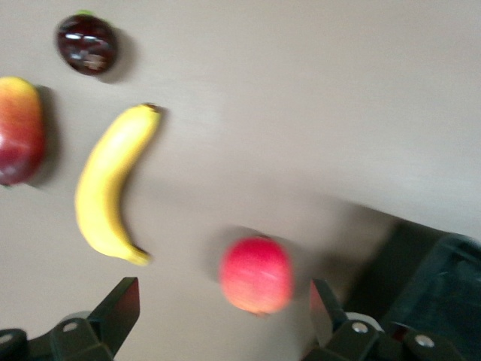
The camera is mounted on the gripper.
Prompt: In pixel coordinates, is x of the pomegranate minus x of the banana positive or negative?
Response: Positive

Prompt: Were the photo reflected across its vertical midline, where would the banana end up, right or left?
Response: Right

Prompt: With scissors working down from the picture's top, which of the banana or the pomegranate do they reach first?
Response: The banana

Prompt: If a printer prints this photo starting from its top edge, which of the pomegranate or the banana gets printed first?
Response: The banana

